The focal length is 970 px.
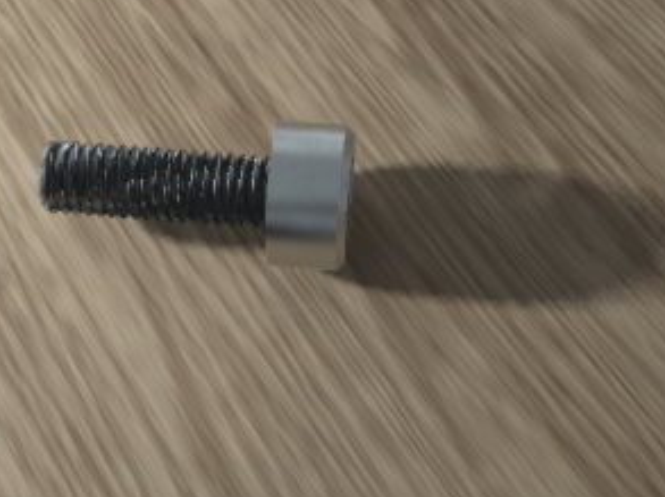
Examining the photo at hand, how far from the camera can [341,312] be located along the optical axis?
26.1 cm

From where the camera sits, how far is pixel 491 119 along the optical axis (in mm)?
282

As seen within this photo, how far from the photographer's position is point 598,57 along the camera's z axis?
0.289 metres

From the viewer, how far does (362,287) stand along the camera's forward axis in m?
0.263

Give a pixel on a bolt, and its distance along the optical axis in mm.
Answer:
(221,189), 245 mm

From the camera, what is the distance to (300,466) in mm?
246

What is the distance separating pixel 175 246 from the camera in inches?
10.57
